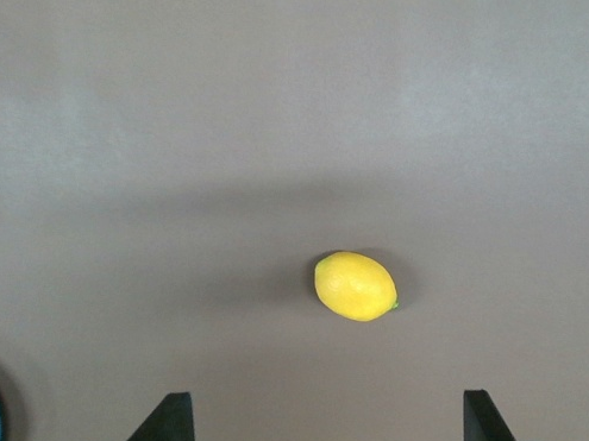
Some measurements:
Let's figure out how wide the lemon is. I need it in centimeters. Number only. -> 7.8
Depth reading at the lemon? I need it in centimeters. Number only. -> 43.4
